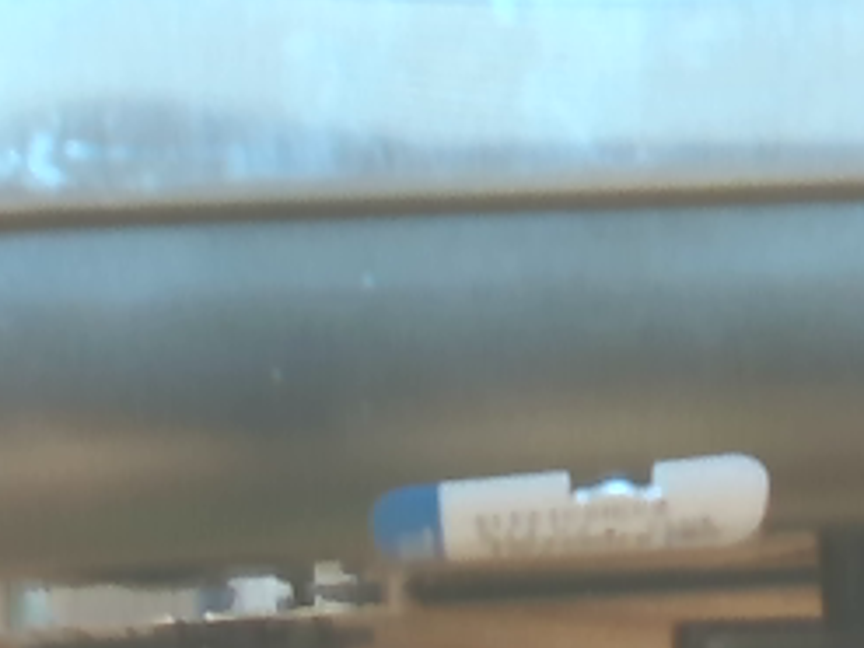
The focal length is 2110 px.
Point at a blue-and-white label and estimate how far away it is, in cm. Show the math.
Position in the image: (697, 502)
Endpoints: (372, 522), (766, 498)
Size in pixels = √((766 - 372)² + (522 - 498)²) = 395 px
Real size ≈ 3.2 cm
Distance from the camera = focal length × real size / size in pixels = 2110 × 3.2 / 395 = 17.1 cm
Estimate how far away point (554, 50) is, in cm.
16.4
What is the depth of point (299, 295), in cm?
16.3
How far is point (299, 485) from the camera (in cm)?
16.9
